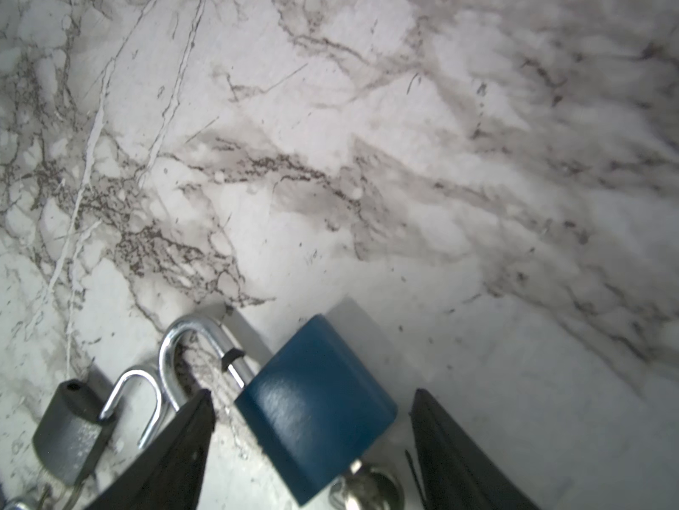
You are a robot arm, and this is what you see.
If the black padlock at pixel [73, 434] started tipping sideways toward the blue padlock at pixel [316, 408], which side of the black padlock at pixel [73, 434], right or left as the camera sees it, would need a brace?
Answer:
right
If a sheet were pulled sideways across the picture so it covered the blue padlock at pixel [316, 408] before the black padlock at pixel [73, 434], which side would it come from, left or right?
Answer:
right
